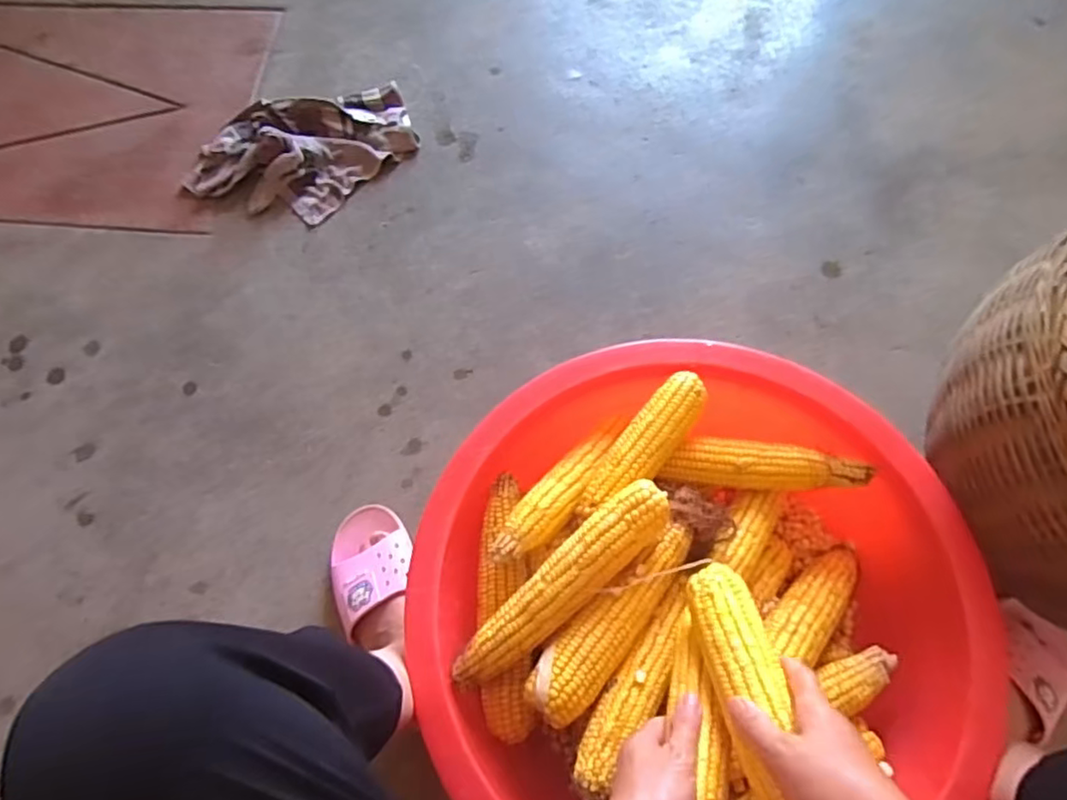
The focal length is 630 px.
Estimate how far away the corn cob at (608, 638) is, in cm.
57.0
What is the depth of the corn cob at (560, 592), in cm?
56.8
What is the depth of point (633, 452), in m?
0.624
